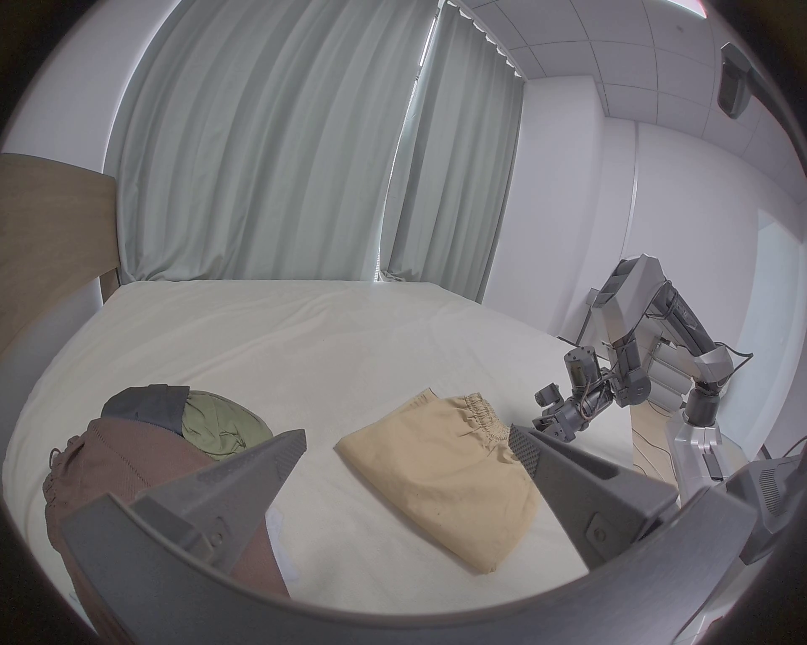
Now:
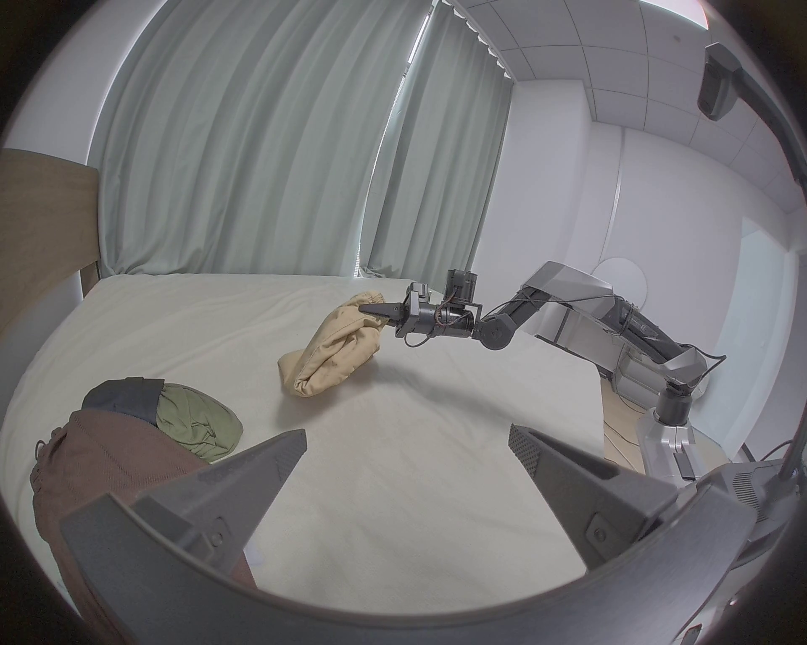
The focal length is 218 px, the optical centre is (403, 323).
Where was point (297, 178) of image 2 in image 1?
[316, 184]
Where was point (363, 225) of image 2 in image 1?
[383, 229]
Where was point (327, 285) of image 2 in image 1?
[349, 290]
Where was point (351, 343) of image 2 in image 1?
moved
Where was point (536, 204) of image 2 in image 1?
[555, 203]
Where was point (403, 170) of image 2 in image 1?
[421, 173]
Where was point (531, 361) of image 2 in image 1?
[557, 364]
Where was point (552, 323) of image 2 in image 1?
[573, 324]
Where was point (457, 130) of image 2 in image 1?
[472, 131]
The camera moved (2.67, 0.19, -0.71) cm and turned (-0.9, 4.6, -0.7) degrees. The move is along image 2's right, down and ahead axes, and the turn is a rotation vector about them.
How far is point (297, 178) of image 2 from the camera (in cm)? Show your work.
Same point in image 1: (316, 184)
Lens distortion: too large to triangulate
Estimated depth ≈ 92.9 cm
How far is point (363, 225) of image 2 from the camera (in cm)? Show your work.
Same point in image 1: (383, 229)
Lens distortion: small
Corrected for the turn = (383, 229) rotated by (0.9, -4.6, 0.7) degrees = (366, 224)
Disparity in x = 366 − 363 = 3 px, too small to triangulate
Estimated depth ≈ 132.6 cm
